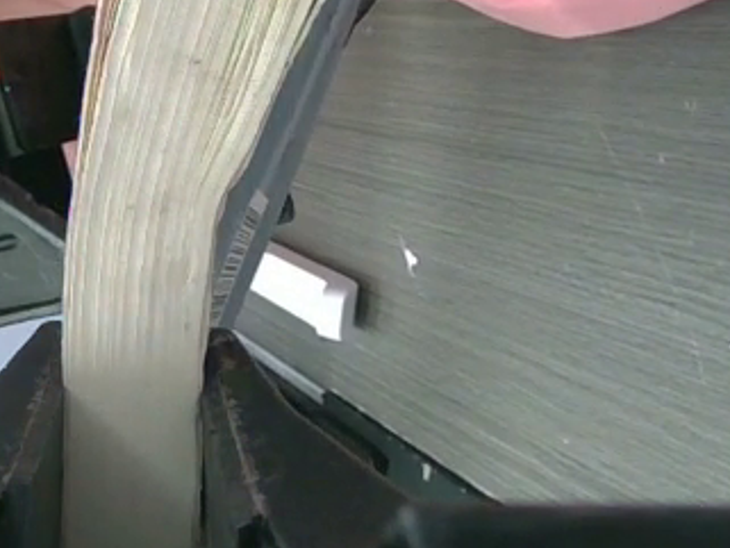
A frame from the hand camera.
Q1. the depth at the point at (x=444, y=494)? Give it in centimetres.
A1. 52.8

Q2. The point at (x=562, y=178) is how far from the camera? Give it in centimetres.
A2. 43.9

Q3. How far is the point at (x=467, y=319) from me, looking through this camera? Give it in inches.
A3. 19.7

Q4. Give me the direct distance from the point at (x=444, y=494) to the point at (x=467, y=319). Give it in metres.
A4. 0.095

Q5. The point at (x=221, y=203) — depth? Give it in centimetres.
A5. 11.3

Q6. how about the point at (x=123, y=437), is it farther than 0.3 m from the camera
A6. No

